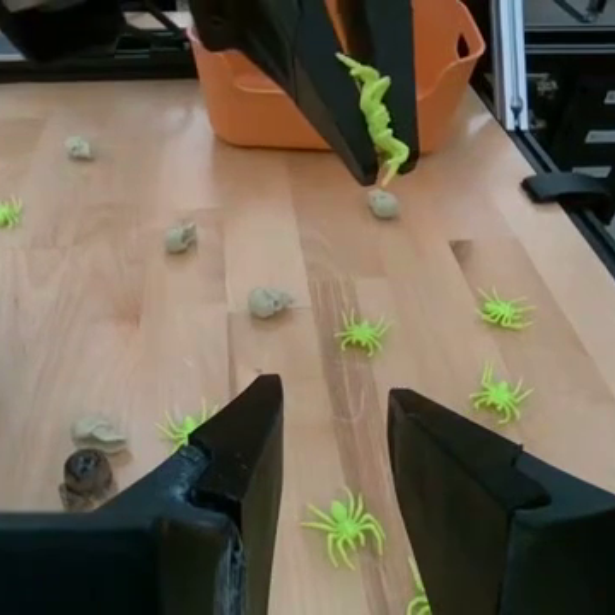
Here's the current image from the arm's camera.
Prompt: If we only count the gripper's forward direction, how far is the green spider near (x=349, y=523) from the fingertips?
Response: 8.4 centimeters

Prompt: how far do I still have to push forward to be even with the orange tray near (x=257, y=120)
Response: 33.2 centimeters

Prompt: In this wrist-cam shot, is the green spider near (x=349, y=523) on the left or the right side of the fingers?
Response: right

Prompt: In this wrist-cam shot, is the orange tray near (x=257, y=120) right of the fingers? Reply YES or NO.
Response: NO

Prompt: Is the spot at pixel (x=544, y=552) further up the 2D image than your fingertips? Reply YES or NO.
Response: NO

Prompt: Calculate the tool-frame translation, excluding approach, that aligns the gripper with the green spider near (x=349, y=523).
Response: 1.6 centimeters to the right; 10.0 centimeters down

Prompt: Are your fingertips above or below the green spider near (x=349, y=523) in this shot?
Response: above

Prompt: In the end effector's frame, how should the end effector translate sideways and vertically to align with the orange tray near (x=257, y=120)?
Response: 3.0 centimeters to the left; 5.0 centimeters up

